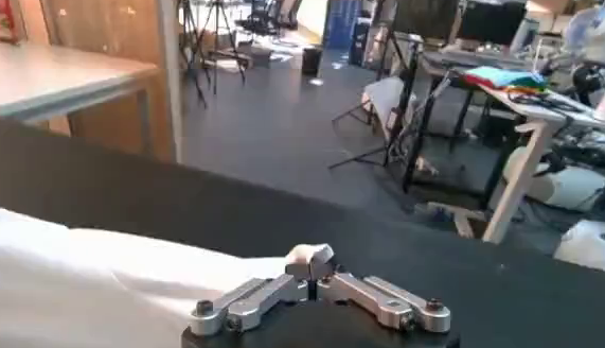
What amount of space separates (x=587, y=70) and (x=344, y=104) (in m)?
2.32

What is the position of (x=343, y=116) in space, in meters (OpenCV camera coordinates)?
(0.431, -0.604, 3.682)

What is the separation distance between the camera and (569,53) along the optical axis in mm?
2385

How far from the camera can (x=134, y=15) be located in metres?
1.33

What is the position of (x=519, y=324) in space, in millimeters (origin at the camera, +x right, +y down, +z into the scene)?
(221, 153, 351)

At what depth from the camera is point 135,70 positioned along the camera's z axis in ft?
3.47

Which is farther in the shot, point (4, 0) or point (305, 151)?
point (305, 151)

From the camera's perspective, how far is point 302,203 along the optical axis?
495 millimetres

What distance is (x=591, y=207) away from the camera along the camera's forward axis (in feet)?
8.05

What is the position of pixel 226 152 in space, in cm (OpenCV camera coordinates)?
(-58.1, -16.3, 261.3)

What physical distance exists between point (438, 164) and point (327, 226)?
2651 millimetres

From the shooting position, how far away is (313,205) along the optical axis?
49.3 cm

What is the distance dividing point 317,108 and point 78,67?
2987mm

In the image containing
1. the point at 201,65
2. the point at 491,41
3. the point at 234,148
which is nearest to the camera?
the point at 234,148

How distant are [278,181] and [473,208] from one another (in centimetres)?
126.9

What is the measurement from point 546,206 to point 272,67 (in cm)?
423.4

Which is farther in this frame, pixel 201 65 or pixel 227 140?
pixel 201 65

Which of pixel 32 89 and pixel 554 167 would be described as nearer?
pixel 32 89

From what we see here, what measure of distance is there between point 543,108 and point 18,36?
1.94m

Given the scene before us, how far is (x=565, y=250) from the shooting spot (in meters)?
1.72

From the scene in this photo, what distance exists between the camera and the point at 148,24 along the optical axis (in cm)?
134.5

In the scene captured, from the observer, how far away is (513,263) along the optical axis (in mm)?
435

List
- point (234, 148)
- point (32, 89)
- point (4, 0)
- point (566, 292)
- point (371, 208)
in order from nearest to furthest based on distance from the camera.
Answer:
1. point (566, 292)
2. point (32, 89)
3. point (4, 0)
4. point (371, 208)
5. point (234, 148)
